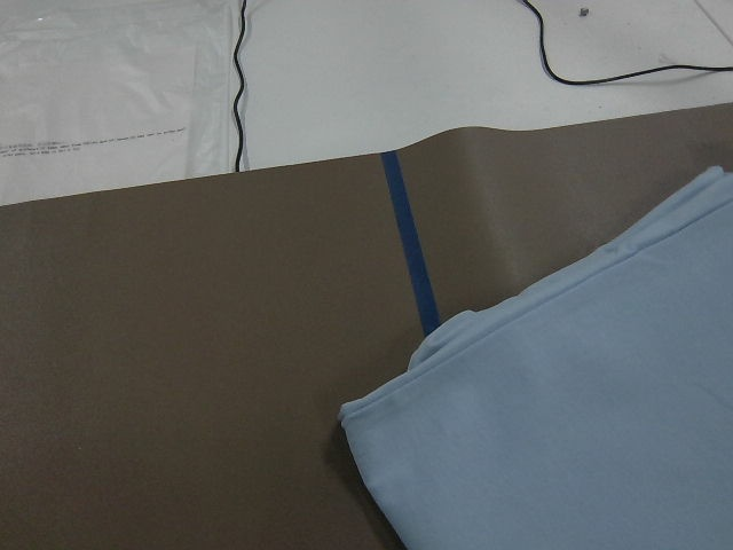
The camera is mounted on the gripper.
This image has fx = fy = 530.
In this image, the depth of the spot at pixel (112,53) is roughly 58.6 centimeters.
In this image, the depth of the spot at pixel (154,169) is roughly 49.5 centimeters.
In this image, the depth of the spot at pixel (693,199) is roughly 31.4 centimeters.
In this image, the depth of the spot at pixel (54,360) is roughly 28.4 centimeters.
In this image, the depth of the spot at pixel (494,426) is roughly 25.6 centimeters.
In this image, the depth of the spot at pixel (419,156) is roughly 34.9 centimeters.
